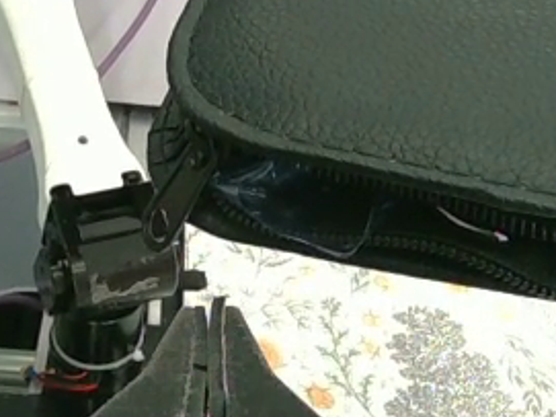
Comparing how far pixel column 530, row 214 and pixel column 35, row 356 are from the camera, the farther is pixel column 35, row 356.
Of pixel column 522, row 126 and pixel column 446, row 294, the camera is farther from pixel column 446, row 294.
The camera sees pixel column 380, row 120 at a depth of 5 in.
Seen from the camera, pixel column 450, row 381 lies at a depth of 24 in.
